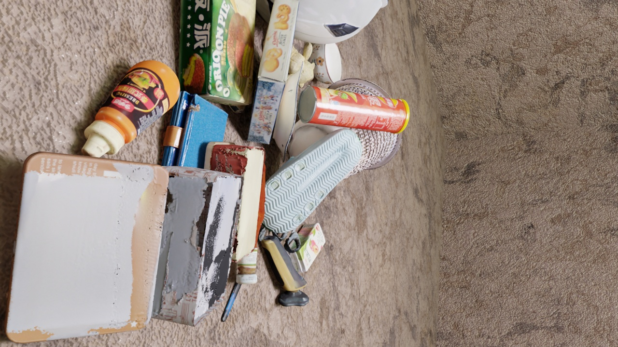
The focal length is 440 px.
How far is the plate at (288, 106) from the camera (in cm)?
86.1
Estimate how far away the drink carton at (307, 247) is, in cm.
94.6
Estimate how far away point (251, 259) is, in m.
0.712
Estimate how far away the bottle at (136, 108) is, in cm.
52.5
